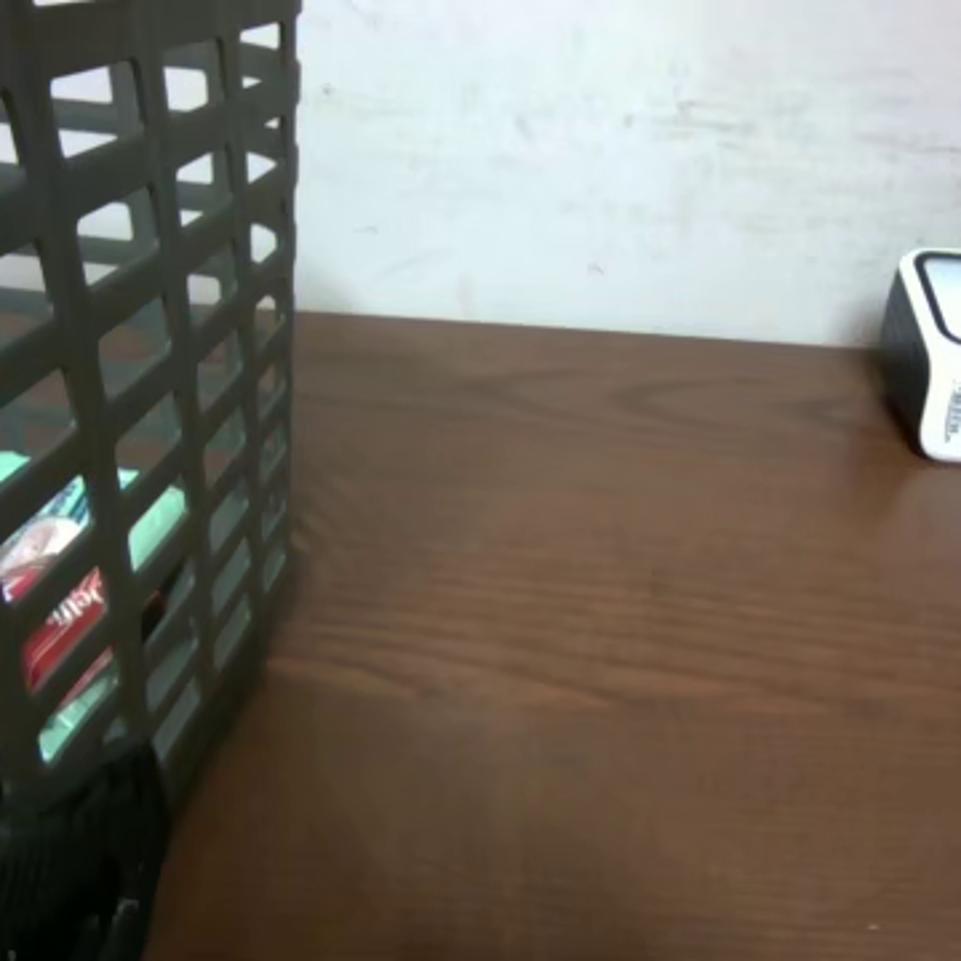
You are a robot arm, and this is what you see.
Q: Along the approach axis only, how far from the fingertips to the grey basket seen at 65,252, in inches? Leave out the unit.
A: 3.2
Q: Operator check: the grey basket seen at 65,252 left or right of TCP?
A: left
